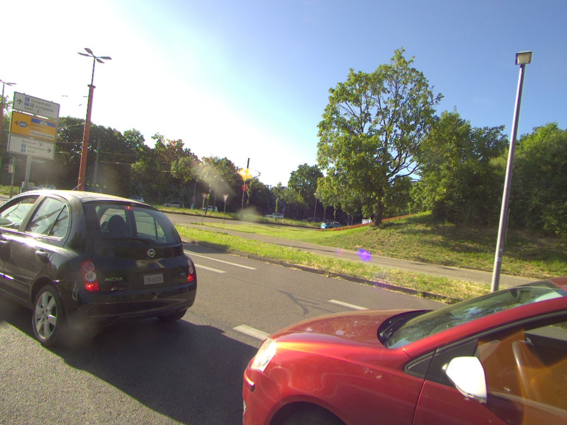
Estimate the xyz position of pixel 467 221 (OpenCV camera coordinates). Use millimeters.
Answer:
(10652, 487, 19963)

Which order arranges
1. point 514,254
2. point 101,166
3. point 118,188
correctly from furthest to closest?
point 118,188, point 101,166, point 514,254

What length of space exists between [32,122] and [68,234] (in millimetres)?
20684

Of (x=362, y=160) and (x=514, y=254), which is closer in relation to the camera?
(x=514, y=254)

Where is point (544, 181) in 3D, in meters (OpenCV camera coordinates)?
(14.03, -1.61, 18.58)

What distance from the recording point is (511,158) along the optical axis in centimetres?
917

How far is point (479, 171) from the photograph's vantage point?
19458 mm

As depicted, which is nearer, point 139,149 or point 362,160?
point 362,160

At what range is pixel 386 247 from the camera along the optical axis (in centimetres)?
1961

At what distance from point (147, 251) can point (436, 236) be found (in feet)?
61.4

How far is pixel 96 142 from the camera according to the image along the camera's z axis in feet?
206

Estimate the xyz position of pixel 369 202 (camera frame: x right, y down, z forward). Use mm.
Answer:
(10239, -1093, 41325)

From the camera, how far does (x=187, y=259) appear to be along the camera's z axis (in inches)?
175

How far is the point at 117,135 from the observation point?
72779 millimetres

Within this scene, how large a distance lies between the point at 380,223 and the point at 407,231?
2.78m

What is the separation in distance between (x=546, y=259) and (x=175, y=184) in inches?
2845

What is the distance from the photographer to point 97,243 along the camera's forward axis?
363 cm

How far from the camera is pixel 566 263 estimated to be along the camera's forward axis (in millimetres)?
14506

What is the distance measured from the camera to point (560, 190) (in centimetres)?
1788

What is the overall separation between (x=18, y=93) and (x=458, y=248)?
2514cm

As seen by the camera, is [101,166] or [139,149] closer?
[101,166]

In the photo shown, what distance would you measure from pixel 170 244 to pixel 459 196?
1929cm

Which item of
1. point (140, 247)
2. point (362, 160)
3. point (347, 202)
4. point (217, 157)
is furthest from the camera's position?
point (217, 157)
